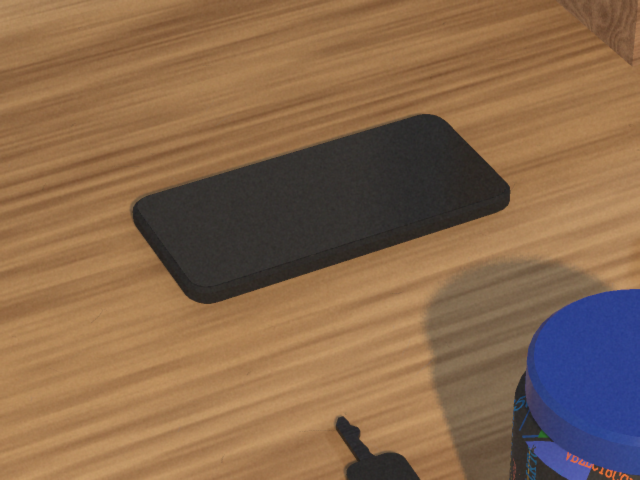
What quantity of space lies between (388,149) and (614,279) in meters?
0.115

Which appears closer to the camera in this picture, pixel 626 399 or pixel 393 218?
pixel 626 399

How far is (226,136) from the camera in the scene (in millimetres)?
888

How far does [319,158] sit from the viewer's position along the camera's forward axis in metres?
0.860

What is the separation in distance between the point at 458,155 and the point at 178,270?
0.134 m

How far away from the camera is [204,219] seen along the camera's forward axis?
2.715ft

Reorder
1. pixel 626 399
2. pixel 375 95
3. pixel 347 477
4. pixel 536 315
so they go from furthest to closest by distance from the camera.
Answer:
pixel 375 95 > pixel 536 315 > pixel 347 477 > pixel 626 399

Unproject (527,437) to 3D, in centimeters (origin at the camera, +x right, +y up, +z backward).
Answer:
(6.2, -5.9, -62.5)

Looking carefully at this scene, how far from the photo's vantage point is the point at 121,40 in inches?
37.39

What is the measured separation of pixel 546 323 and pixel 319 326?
0.542 ft

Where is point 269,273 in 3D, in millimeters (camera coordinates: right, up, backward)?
(-19, -13, -802)

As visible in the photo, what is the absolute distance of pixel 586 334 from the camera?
0.633 metres

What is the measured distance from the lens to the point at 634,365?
2.039ft

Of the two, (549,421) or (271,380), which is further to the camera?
(271,380)

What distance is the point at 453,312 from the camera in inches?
31.21

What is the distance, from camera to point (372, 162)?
857 mm

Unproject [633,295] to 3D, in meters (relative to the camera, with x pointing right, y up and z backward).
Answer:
(0.097, -0.017, -0.648)

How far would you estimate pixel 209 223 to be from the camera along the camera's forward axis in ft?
2.708

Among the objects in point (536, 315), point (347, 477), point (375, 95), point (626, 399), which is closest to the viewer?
point (626, 399)

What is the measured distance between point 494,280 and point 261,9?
224 millimetres

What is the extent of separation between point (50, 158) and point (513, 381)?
0.233 meters

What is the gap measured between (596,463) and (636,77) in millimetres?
348
